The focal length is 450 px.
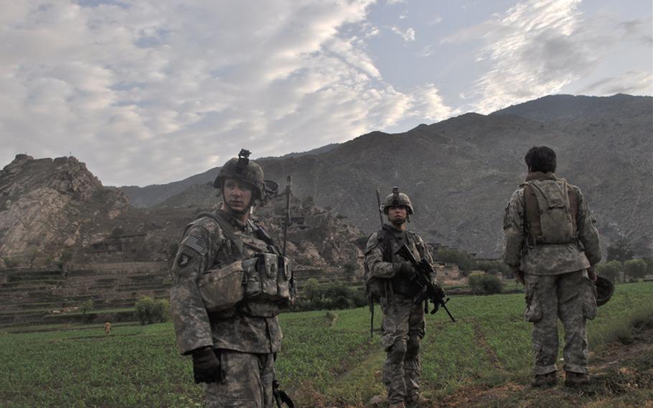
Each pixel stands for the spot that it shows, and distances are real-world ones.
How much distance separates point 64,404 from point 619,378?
35.4 ft

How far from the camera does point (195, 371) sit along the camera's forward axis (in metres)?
3.29

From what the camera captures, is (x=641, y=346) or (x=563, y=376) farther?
(x=641, y=346)

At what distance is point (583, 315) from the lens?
506 centimetres

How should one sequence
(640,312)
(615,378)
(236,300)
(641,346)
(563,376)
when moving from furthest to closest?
(640,312) > (641,346) > (563,376) > (615,378) > (236,300)

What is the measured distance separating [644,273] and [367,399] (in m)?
53.4

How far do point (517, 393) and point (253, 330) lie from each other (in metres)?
3.32

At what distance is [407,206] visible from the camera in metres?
6.23

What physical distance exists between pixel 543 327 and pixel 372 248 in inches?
86.9

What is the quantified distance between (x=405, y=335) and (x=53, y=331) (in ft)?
126

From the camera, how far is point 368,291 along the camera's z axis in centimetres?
635

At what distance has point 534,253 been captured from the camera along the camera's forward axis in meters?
5.20

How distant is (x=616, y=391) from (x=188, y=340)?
4.07m

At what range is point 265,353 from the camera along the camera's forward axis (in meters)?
3.69

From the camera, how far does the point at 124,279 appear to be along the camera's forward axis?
6262 centimetres

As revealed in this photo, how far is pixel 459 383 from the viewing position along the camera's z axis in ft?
23.0

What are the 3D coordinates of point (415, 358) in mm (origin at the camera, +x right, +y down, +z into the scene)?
(1194, 2084, 6117)

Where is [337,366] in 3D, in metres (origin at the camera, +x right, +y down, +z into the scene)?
(0.30, 4.35, 12.16)

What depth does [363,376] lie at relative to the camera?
9.74 metres

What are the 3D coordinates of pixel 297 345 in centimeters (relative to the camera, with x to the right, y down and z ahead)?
(-105, 512, 1647)

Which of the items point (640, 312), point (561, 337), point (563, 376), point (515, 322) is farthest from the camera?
point (515, 322)

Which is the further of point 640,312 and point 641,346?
point 640,312

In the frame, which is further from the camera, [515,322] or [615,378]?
[515,322]
